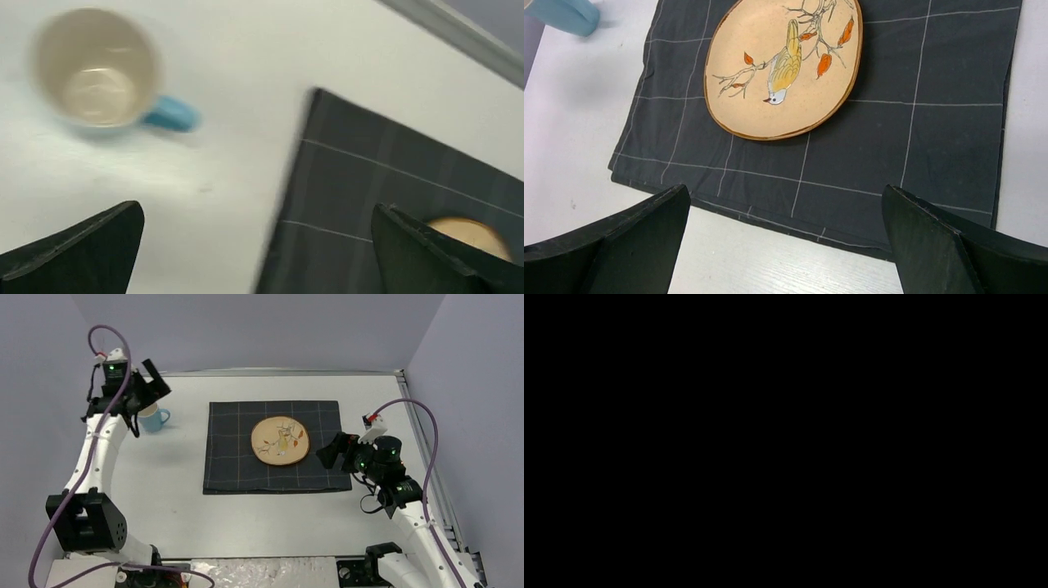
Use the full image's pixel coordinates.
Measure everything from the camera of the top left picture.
The TCP must translate sideways to align with the cup @ <95, 68>, by 12.5 cm to the left.
